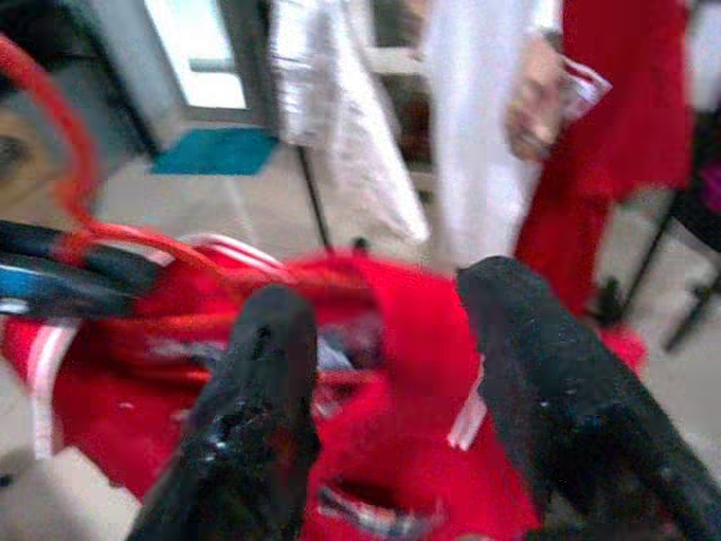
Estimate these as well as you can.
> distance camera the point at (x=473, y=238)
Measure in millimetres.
855 millimetres
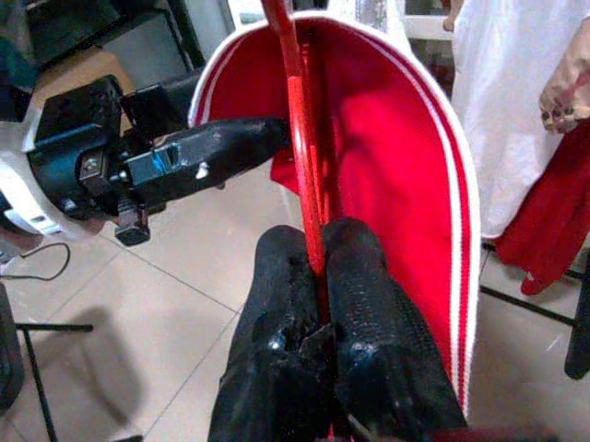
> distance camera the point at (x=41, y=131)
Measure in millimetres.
158 millimetres
